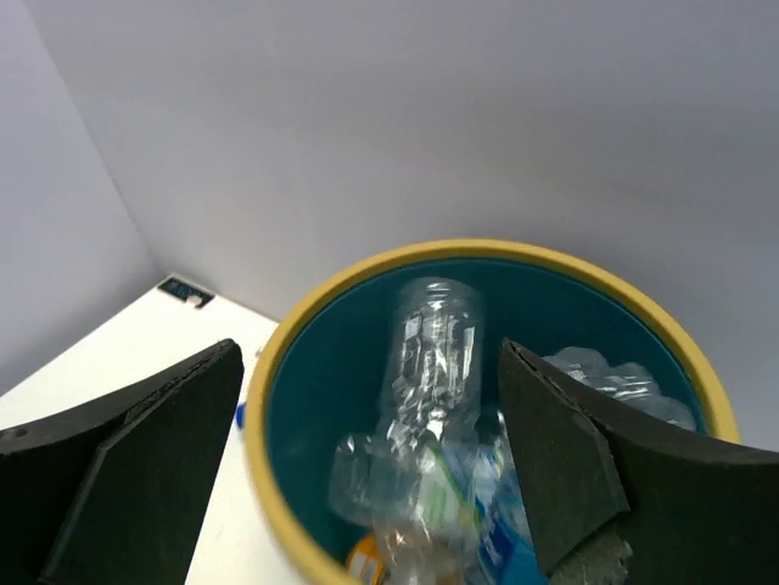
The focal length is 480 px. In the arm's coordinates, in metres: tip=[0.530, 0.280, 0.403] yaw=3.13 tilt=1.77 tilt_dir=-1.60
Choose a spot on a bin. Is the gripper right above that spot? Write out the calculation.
Bin: pixel (550, 301)
Going straight down, the gripper lands at: (401, 567)
Offset right in the picture ~ 0.112 m
Offset up in the picture ~ 0.158 m
Picture right, in the arm's axes = (cos(yaw), sin(yaw)) = (cos(3.13), sin(3.13)) = (-1.000, 0.012)
Picture up, in the arm's axes = (-sin(yaw), cos(yaw)) = (-0.012, -1.000)
Move = offset right * picture right + offset up * picture up = 0.112 * (-1.000, 0.012) + 0.158 * (-0.012, -1.000) = (-0.114, -0.157) m
Target = tip + move = (0.530, 0.280) + (-0.114, -0.157) = (0.416, 0.123) m
Length of the move = sqrt((-0.114)**2 + (-0.157)**2) = 0.194 m
Lined up (within 0.02 m)? 0.194 >= 0.02, so no
